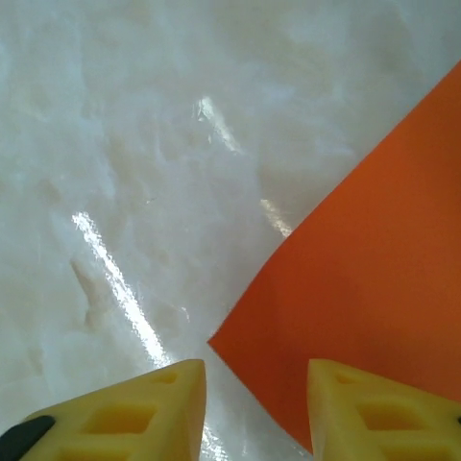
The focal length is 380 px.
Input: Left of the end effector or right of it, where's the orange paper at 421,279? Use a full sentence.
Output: From the hand's current position, the orange paper at 421,279 is to the right.
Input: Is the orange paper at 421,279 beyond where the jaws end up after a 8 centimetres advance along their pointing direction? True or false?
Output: false
